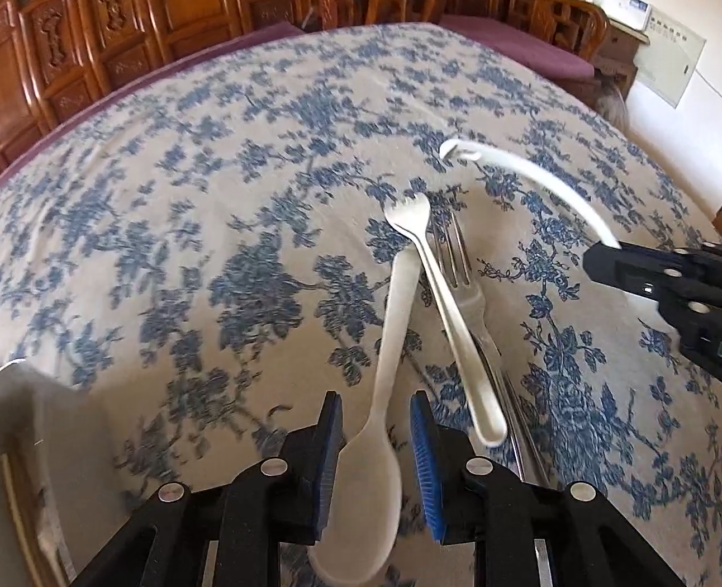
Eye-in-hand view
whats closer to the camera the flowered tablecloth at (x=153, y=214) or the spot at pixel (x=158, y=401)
the spot at pixel (x=158, y=401)

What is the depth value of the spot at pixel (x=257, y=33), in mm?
789 mm

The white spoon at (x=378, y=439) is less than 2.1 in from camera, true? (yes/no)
no

